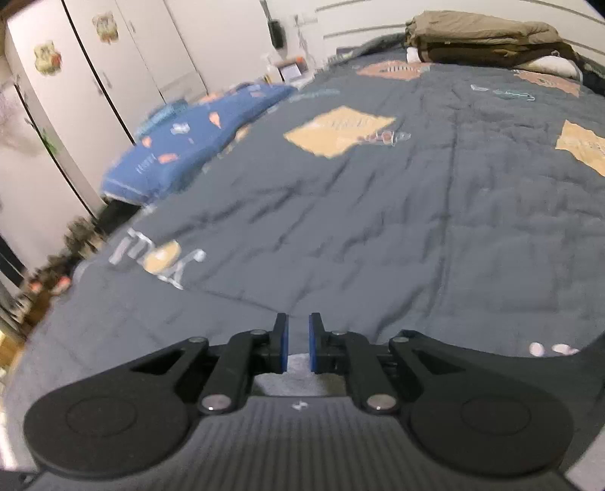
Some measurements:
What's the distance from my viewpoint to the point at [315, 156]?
Around 469 mm
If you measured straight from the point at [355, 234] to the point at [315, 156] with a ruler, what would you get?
Around 229 mm
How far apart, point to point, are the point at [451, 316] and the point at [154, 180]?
Around 691 mm
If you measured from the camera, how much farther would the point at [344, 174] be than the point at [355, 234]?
Around 99 mm
